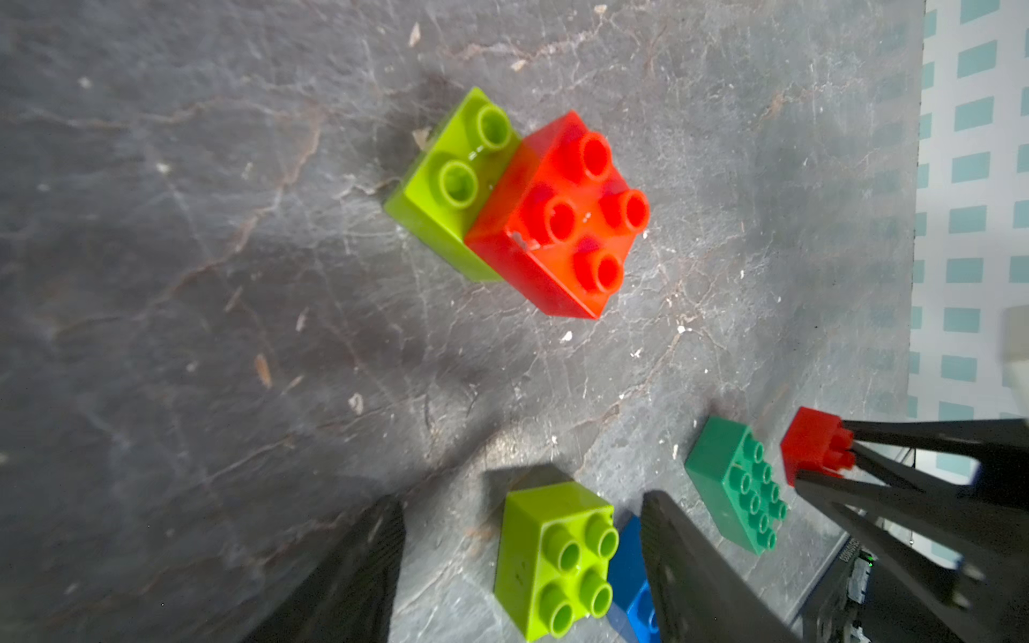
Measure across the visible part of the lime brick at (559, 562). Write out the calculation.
True span ≈ 3.6 cm
Edges: (499, 555), (608, 569)
Apparent span = √((608 - 499)² + (569 - 555)²) = 110 px
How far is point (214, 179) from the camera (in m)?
0.074
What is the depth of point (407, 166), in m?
0.096
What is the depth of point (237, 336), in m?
0.077
